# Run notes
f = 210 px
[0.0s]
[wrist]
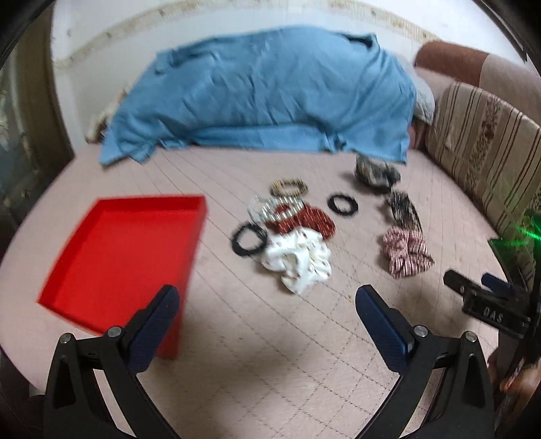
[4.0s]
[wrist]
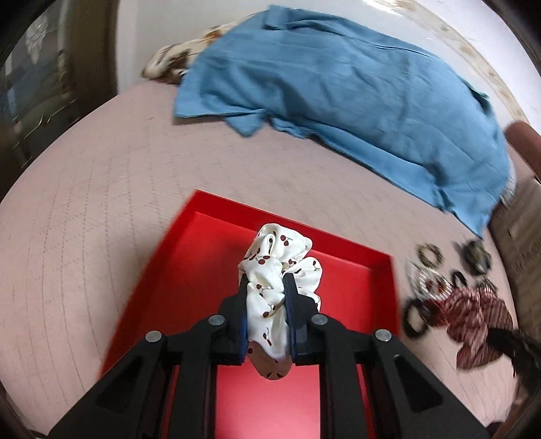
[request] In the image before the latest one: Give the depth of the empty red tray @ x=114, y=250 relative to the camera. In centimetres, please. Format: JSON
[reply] {"answer_cm": 25.6}
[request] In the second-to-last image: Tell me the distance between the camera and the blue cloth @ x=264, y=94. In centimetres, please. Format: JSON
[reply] {"answer_cm": 45.8}
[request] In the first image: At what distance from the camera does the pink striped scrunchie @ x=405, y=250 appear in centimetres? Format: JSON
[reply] {"answer_cm": 24.6}
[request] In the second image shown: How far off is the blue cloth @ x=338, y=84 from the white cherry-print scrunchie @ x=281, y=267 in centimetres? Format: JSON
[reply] {"answer_cm": 40.7}
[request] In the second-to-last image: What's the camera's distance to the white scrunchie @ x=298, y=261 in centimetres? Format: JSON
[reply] {"answer_cm": 20.9}
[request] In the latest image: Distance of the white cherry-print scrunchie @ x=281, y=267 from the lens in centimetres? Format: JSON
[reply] {"answer_cm": 12.1}
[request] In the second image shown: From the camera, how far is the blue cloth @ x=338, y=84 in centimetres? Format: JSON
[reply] {"answer_cm": 33.8}
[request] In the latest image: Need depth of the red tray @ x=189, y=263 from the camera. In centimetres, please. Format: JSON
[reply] {"answer_cm": 18.6}
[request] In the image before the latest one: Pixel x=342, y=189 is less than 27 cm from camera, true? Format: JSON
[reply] {"answer": false}
